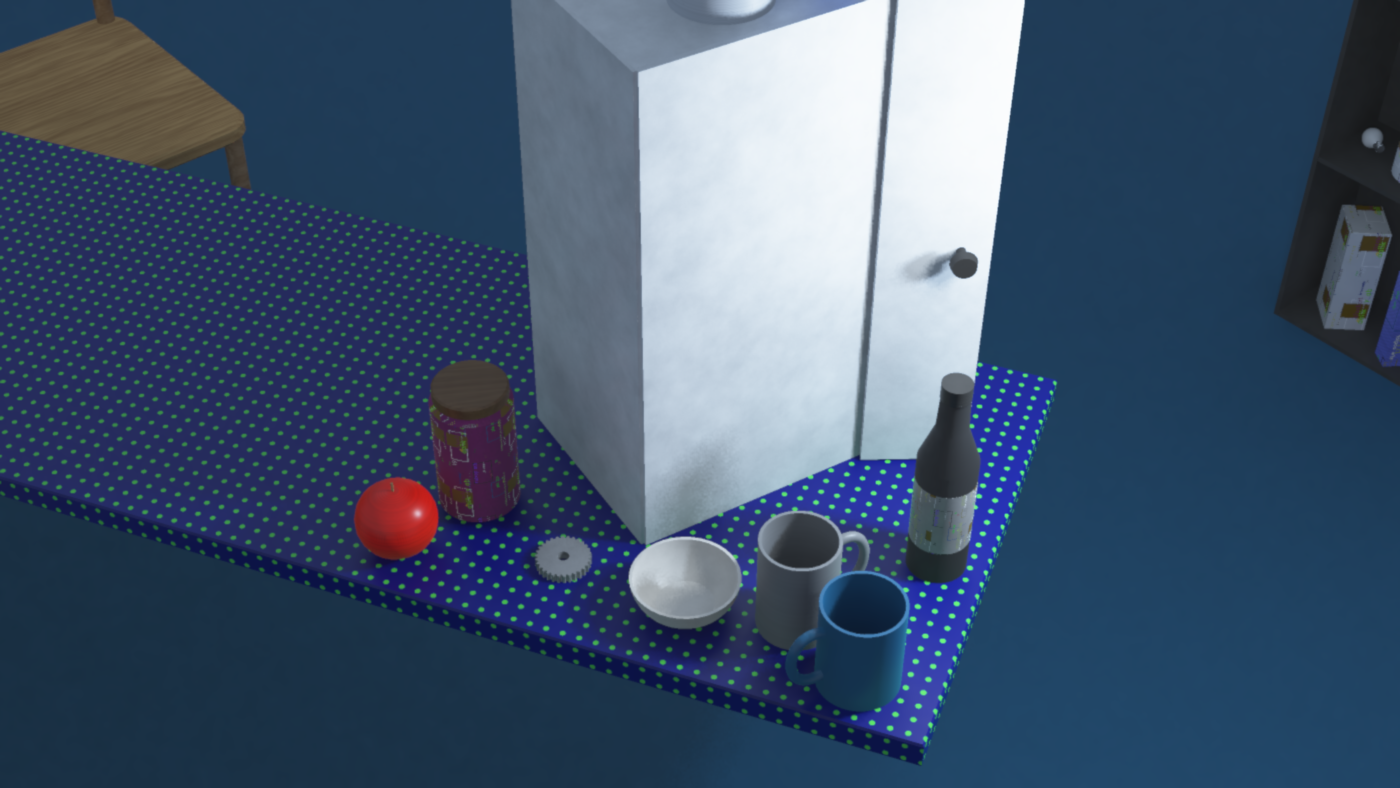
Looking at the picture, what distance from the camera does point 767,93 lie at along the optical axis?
1672 millimetres

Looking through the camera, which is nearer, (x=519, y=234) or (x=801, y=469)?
(x=801, y=469)

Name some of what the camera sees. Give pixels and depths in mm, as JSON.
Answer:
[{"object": "bowl", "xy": [685, 581], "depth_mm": 1895}, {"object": "gear", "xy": [563, 567], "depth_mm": 1901}]

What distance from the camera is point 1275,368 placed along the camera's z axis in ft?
10.472

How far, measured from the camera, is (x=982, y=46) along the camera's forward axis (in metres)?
1.710

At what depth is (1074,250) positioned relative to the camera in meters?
3.431

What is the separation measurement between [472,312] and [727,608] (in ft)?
1.837

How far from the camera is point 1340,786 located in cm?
255.3

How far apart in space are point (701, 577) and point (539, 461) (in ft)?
0.790

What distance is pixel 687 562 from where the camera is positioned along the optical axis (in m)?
1.898

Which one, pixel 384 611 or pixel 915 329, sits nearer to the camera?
pixel 915 329

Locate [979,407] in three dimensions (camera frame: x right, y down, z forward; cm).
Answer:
(30.0, 1.4, 209.8)

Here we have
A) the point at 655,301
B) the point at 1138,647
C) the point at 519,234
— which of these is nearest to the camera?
the point at 655,301

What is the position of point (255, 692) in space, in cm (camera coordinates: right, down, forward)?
(-60.5, 40.6, 266.1)

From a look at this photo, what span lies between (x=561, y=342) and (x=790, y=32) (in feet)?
1.455

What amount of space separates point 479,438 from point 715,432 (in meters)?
0.228

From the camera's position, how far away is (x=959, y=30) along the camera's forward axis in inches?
66.88

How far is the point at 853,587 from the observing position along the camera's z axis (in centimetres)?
178.4
